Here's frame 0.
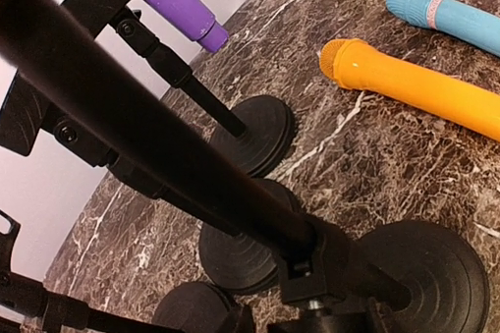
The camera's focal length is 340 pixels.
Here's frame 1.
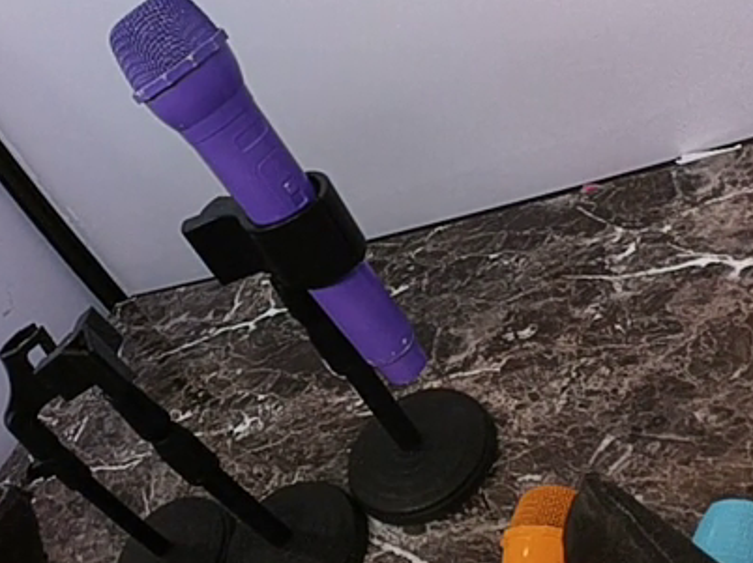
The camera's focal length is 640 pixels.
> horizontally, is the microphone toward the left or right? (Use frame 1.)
left
